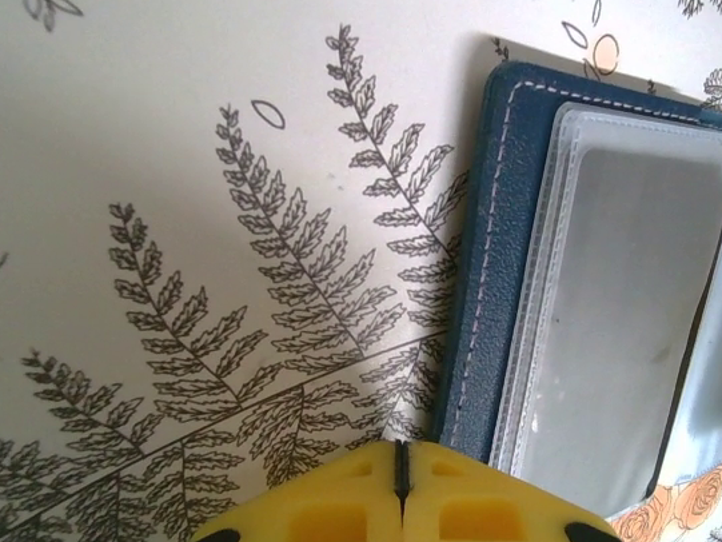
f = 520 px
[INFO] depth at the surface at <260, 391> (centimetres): 8.2
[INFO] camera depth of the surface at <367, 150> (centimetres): 7.9
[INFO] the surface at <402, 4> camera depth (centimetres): 7.6
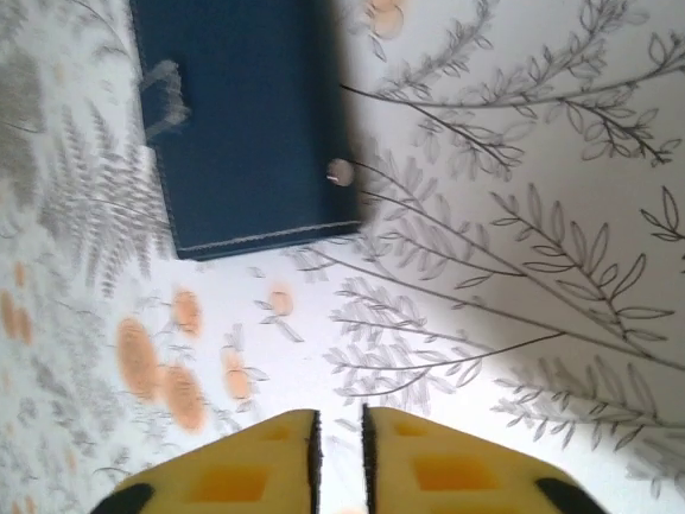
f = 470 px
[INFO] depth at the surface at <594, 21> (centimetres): 8.5
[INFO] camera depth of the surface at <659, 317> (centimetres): 8.4
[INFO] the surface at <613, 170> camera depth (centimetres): 8.6
